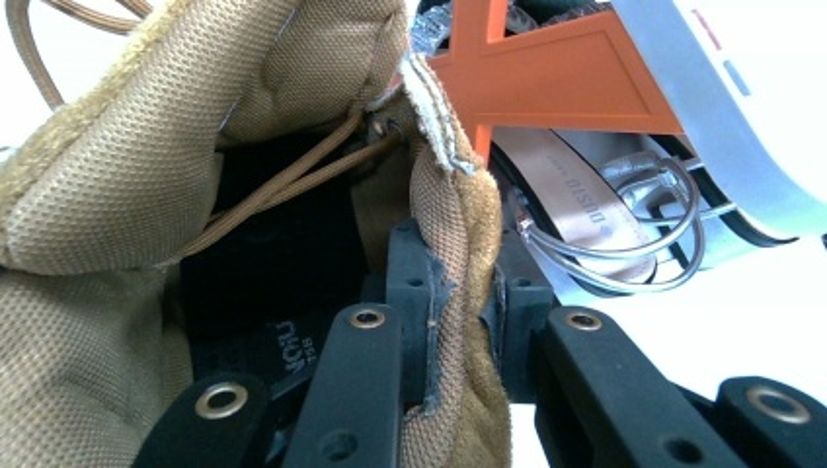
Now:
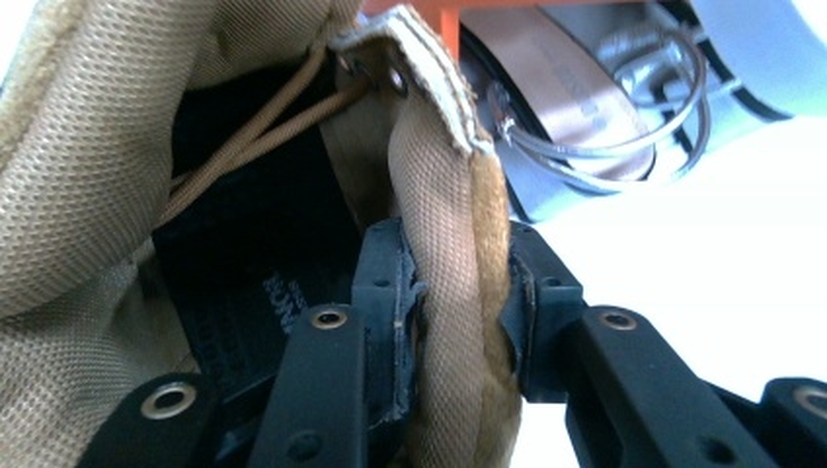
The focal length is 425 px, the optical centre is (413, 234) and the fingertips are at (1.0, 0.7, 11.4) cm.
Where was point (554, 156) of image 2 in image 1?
[567, 254]
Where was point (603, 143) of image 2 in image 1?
[610, 247]
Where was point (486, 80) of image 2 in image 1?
[507, 186]
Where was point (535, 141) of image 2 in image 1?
[550, 239]
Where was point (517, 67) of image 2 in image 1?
[535, 176]
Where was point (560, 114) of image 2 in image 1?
[572, 219]
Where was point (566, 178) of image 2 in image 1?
[577, 274]
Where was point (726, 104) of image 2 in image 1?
[718, 226]
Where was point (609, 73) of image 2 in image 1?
[613, 189]
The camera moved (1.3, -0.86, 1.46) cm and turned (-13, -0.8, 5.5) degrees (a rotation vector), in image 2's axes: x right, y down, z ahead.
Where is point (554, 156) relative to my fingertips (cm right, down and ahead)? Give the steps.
In image 1: (567, 254)
Lens distortion: small
Without the rotation = (567, 254) rotated by (13, 0.8, -5.5) degrees = (573, 141)
Disparity in x = 573 - 554 = 19 px
Pixels from centre = 573 - 413 = 160 px
Depth = (focal length · move right - pixels from centre · move ahead) / disparity = (425 · 1.3 - 160 · 1.46) / 19 = (552.5 - 233.6) / 19 = 318.9 / 19 = 16.8 cm
Right of the camera = (x - centre x) · depth / focal length = (554 - 413) · 16.8 / 425 = 5.6 cm
Down from the camera = (y - centre y) · depth / focal length = (156 - 234) · 16.8 / 425 = -3.1 cm
From the fingertips = (right, down, depth) - fingertips = (5.6, -3.1, 16.8) - (1.0, 0.7, 11.4) = (4.6, -3.8, 5.4) cm
Would the fingertips close on that exact spot? no
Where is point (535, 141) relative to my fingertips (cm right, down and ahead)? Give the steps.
In image 1: (550, 239)
Lens distortion: small
Without the rotation = (550, 239) rotated by (13, 0.8, -5.5) degrees = (556, 127)
Disparity in x = 556 - 535 = 21 px
Pixels from centre = 556 - 413 = 143 px
Depth = (focal length · move right - pixels from centre · move ahead) / disparity = (425 · 1.3 - 143 · 1.46) / 21 = (552.5 - 208.78) / 21 = 343.72 / 21 = 16.4 cm
Right of the camera = (x - centre x) · depth / focal length = (535 - 413) · 16.4 / 425 = 4.7 cm
Down from the camera = (y - centre y) · depth / focal length = (141 - 234) · 16.4 / 425 = -3.6 cm
From the fingertips = (right, down, depth) - fingertips = (4.7, -3.6, 16.4) - (1.0, 0.7, 11.4) = (3.7, -4.3, 5.0) cm
Would the fingertips close on that exact spot? no
